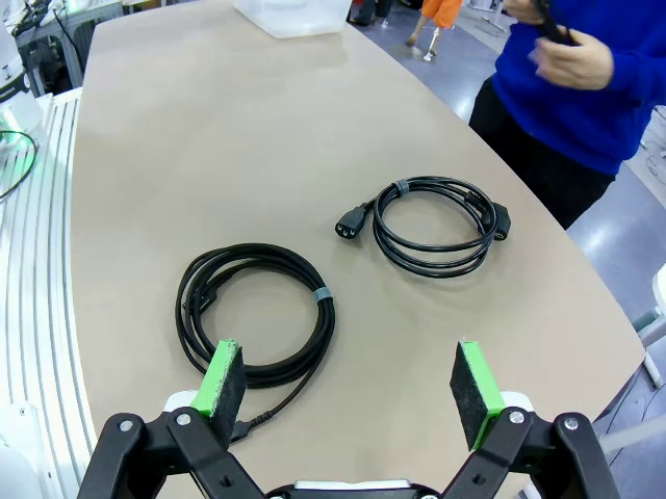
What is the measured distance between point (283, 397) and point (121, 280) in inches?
7.86

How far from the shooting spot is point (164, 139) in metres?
0.461

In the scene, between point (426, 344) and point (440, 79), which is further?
point (440, 79)

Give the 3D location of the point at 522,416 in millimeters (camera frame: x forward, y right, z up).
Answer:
(89, 52, -44)

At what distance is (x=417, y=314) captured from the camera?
35.9 centimetres

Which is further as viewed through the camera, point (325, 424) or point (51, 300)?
point (51, 300)

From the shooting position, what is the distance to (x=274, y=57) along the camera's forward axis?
0.623 metres

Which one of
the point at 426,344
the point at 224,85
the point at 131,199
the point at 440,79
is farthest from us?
the point at 440,79

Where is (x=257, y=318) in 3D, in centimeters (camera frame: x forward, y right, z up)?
(33.6, -6.9, -5.6)

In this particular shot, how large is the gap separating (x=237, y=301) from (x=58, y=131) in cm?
71.9

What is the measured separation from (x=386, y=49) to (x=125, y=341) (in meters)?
3.128

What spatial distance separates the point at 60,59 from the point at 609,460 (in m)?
3.731

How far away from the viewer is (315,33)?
27.25 inches

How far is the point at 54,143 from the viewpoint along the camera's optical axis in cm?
64.4

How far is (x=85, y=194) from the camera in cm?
39.1

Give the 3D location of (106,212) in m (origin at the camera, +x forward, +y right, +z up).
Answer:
(0.381, -0.264, 0.053)

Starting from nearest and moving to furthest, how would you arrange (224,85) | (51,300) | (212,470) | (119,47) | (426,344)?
(212,470)
(426,344)
(51,300)
(224,85)
(119,47)

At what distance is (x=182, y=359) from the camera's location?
303 mm

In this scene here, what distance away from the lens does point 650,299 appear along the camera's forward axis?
1.617 m

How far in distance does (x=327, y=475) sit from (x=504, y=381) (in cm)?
19.0

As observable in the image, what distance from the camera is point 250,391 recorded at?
0.297 metres

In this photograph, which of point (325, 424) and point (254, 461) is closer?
point (254, 461)

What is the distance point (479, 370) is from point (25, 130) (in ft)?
3.222
